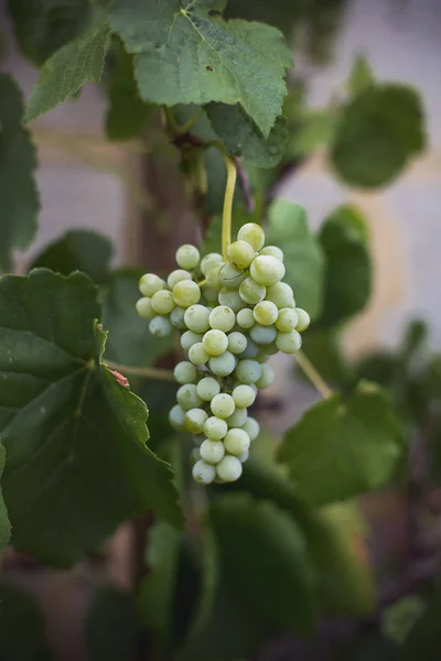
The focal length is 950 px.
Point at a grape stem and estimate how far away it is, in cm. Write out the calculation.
Pixel: (313, 375)
Endpoints: (297, 351), (329, 397)
Apparent span = √((329 - 297)² + (397 - 351)²) = 56 px
Actual span ≈ 3.3 cm
Depth = focal length × actual span / apparent span = 950 × 3.3 / 56 = 56.0 cm
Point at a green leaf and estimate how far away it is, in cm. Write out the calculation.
Pixel: (343, 446)
Endpoints: (294, 484), (391, 408)
Apparent span = √((391 - 294)² + (484 - 408)²) = 123 px
Actual span ≈ 6.8 cm
Depth = focal length × actual span / apparent span = 950 × 6.8 / 123 = 52.5 cm
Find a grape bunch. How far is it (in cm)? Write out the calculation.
Pixel: (223, 342)
Endpoints: (214, 480), (245, 225)
Apparent span = √((245 - 214)² + (480 - 225)²) = 257 px
Actual span ≈ 11.3 cm
Depth = focal length × actual span / apparent span = 950 × 11.3 / 257 = 41.8 cm
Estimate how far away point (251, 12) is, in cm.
63.8
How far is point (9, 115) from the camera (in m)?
0.522
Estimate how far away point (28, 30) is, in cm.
59.0
